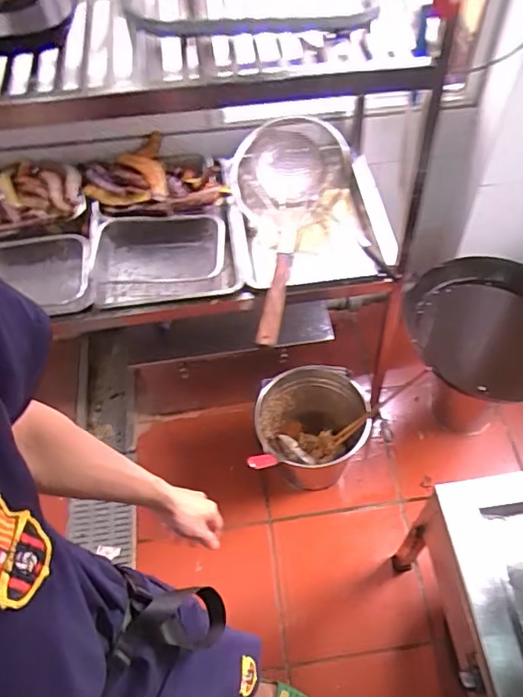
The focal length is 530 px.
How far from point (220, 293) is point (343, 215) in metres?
0.494

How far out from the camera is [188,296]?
1.225 metres

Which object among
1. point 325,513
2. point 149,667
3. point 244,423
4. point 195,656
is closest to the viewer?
point 149,667

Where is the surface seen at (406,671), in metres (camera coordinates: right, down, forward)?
(0.374, 0.838, 1.251)

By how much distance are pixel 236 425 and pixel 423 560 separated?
28.21 inches

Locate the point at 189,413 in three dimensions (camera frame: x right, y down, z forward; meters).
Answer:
(-0.234, 0.223, 1.774)

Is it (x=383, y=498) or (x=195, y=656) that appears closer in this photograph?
(x=195, y=656)

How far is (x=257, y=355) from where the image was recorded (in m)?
1.586

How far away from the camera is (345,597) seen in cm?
141.1

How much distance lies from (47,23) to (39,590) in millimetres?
908

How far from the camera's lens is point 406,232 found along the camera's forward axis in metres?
1.767

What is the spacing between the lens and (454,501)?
0.983 metres

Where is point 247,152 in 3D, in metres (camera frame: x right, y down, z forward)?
(-0.029, -0.501, 1.481)

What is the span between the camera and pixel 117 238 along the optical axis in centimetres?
135.8

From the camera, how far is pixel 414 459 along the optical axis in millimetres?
1614

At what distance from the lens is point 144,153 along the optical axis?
56.57 inches

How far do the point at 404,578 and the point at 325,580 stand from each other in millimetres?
226

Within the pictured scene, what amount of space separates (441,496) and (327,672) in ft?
2.215

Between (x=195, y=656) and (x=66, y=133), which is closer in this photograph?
(x=195, y=656)

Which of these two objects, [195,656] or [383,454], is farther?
[383,454]

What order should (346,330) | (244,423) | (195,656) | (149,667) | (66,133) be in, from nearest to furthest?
(149,667) → (195,656) → (66,133) → (244,423) → (346,330)

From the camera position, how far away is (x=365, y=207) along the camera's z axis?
149.3 cm

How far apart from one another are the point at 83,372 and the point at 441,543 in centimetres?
132.8
